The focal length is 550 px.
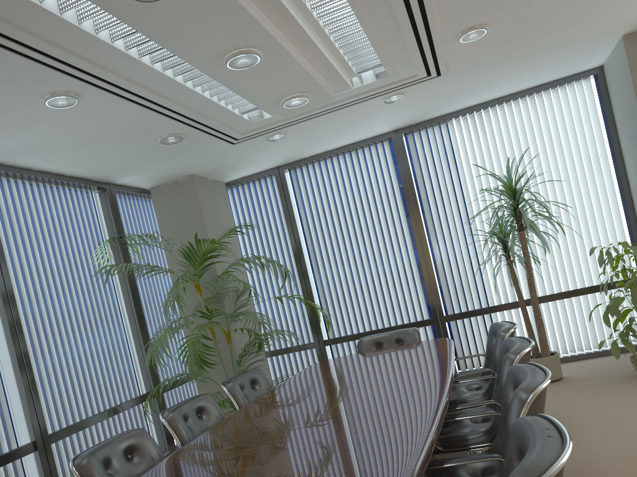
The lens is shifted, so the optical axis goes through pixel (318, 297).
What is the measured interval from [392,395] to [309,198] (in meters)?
4.27

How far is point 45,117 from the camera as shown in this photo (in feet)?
12.6

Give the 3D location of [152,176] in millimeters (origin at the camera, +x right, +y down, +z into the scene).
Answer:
(-1819, -1314, 5996)

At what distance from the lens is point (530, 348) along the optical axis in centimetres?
308

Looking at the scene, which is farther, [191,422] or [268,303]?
[268,303]

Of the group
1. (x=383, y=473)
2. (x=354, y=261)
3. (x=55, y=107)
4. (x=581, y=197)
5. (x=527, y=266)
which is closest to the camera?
(x=383, y=473)

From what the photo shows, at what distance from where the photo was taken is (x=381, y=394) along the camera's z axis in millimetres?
3216

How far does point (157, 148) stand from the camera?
507 centimetres

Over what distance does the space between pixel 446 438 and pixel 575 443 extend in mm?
1197

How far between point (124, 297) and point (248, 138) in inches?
84.0

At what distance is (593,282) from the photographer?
6045mm

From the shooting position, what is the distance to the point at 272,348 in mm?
7235

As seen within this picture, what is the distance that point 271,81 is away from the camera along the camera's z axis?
12.0 feet

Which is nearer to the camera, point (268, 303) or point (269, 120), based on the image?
point (269, 120)

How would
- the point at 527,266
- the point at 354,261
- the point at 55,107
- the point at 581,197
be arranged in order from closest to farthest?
the point at 55,107
the point at 527,266
the point at 581,197
the point at 354,261

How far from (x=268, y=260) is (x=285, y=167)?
7.11 feet

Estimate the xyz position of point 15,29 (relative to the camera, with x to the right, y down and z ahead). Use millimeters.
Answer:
(-1494, -1318, 2702)

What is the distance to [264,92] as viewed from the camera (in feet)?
12.5

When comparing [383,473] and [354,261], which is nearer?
[383,473]

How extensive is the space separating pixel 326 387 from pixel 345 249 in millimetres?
3307

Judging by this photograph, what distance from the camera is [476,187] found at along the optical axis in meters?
6.37

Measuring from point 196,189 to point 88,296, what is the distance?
1753 millimetres

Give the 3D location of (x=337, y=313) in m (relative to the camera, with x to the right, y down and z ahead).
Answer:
(0.24, 0.21, 6.95)
